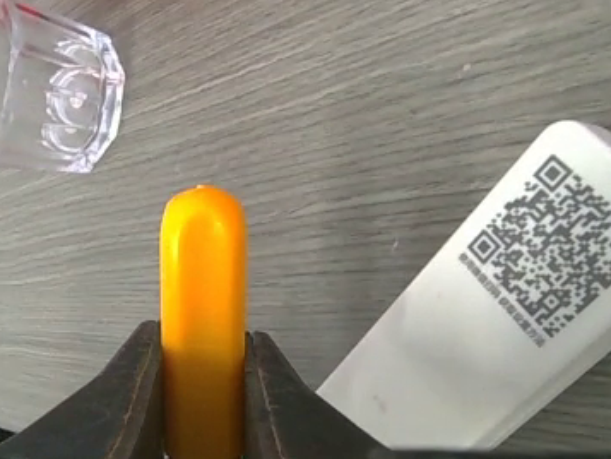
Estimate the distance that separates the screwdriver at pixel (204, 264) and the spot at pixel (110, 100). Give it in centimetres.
About 18.9 centimetres
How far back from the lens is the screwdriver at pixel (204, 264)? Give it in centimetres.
About 11.4 centimetres
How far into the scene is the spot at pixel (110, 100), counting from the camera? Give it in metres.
About 0.280 metres
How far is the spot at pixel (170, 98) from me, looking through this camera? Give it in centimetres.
About 26.2 centimetres
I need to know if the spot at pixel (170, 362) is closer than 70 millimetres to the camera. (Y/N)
N
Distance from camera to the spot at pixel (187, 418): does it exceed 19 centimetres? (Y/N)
N
